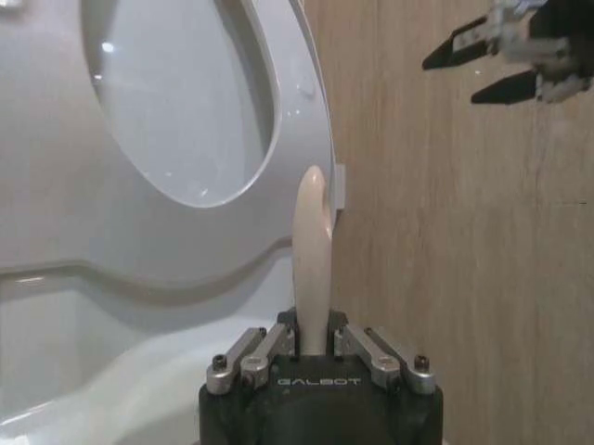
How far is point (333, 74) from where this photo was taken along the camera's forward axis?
32.44 inches

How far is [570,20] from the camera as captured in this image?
8.72 inches

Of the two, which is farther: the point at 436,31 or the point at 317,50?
the point at 317,50

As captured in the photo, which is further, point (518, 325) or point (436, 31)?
point (436, 31)

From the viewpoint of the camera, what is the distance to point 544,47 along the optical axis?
0.232 m

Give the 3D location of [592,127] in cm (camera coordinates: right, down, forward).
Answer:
(43.0, -11.1, 43.2)

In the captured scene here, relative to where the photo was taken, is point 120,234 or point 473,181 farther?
point 473,181

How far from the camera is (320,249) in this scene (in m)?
0.178

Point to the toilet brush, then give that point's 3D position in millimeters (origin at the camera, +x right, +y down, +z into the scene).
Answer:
[313, 260], at (9, 14, 177)

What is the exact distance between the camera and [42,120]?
8.26 inches

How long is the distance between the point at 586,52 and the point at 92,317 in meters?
0.403

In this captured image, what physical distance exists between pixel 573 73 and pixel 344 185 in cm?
54.6

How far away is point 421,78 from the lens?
0.635 meters

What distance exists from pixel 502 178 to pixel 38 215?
2.047ft

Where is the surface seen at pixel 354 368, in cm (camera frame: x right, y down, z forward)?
(2.5, 4.7, 13.4)

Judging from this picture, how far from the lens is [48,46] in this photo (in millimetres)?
221

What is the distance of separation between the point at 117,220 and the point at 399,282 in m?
0.580

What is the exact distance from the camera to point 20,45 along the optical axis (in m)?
0.209
